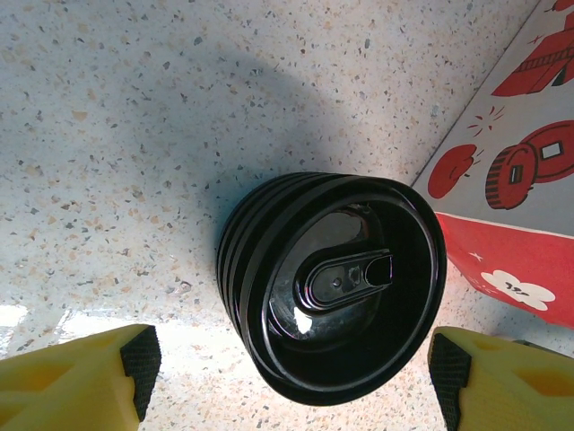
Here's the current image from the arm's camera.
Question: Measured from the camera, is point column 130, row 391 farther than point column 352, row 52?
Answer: No.

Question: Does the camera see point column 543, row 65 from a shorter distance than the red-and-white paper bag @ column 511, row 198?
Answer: No.

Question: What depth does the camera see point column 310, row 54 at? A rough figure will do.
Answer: 0.18 meters.

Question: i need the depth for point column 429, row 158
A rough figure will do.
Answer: 0.23 meters.

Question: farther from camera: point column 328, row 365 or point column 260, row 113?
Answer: Point column 260, row 113.

